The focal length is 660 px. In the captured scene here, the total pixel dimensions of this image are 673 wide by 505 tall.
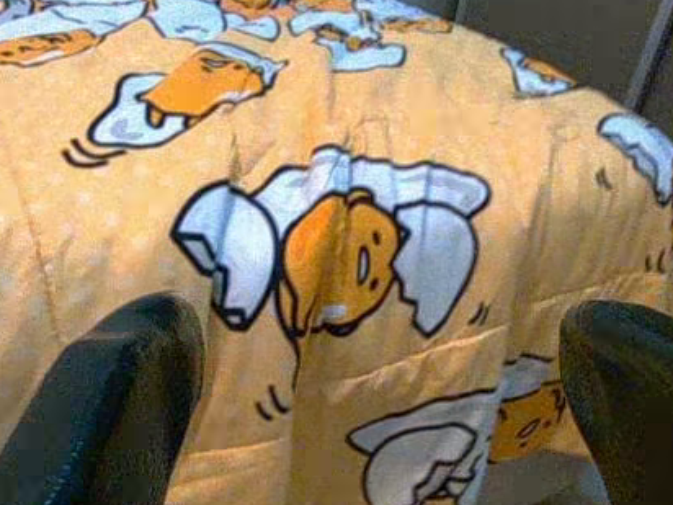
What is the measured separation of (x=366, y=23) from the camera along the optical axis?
0.909 meters

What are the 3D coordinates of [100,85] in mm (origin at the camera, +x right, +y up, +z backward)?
(-207, 146, -578)

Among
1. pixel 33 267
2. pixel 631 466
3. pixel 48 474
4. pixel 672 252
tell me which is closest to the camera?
pixel 48 474

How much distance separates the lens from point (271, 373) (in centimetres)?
47.2

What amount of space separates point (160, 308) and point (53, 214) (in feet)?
1.151

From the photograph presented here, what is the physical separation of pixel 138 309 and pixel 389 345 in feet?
1.468

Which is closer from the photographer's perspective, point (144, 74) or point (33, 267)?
point (33, 267)

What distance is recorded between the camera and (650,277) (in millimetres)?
718

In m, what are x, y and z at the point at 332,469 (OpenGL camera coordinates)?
(-0.003, -0.181, -0.550)

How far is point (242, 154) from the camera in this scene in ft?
1.686

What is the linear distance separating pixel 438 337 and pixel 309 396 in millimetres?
121

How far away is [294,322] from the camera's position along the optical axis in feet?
1.549

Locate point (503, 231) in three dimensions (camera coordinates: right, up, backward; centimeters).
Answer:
(14.8, 1.9, -58.5)

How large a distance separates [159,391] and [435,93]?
656mm

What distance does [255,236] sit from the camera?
47.5 cm

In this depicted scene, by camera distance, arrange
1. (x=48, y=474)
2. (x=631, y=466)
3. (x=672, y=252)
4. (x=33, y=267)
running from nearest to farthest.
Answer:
(x=48, y=474)
(x=631, y=466)
(x=33, y=267)
(x=672, y=252)

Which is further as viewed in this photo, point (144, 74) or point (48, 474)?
point (144, 74)

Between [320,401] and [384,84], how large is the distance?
346 mm

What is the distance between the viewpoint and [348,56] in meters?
0.760

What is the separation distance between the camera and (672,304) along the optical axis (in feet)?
2.526

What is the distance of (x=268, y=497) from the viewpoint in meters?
0.490

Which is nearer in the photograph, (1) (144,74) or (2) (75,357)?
(2) (75,357)

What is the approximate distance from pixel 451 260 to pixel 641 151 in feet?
0.964
